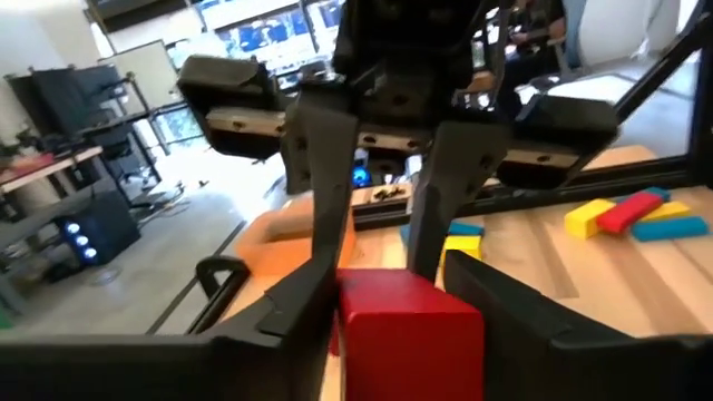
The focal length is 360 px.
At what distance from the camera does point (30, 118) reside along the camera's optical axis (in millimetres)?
3438

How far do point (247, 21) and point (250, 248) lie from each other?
13.866 ft

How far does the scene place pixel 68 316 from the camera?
242.6 centimetres

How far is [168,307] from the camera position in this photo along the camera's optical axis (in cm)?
217.8

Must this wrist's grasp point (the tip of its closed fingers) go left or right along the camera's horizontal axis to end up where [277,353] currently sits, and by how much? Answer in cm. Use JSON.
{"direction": "left", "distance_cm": 2.2}

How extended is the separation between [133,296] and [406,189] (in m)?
2.412

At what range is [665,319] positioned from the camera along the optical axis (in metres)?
0.353

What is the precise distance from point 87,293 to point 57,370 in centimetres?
336.9

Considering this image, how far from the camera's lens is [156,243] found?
317.5cm

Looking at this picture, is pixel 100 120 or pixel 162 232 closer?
pixel 162 232

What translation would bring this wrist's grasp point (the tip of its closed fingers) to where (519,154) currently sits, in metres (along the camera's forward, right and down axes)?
(0.055, 0.063, -0.042)

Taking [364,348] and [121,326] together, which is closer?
[364,348]

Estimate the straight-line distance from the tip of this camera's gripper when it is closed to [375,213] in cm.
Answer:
60.6

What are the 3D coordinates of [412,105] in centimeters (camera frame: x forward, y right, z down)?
(15.5, 2.3, -4.3)

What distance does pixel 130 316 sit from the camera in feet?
7.277

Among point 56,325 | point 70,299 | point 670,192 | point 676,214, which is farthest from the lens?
point 70,299

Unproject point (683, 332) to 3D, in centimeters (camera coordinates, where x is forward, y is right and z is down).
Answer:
(33.7, 30.5, 12.1)

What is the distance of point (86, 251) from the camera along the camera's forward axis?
3.134 meters

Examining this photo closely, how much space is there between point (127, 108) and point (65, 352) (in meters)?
4.911

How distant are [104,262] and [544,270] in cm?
373.5

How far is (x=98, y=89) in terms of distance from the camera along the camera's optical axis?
3833mm

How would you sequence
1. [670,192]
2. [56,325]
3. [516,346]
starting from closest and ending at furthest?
[516,346] → [670,192] → [56,325]

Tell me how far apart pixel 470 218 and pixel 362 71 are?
20.23 inches

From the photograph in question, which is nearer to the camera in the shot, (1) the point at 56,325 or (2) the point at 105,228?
(1) the point at 56,325

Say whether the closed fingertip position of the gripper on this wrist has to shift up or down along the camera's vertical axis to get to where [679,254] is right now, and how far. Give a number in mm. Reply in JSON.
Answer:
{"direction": "down", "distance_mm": 40}

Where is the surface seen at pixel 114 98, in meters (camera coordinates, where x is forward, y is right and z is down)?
(3.969, -2.726, -1.177)

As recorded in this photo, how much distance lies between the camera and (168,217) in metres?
3.698
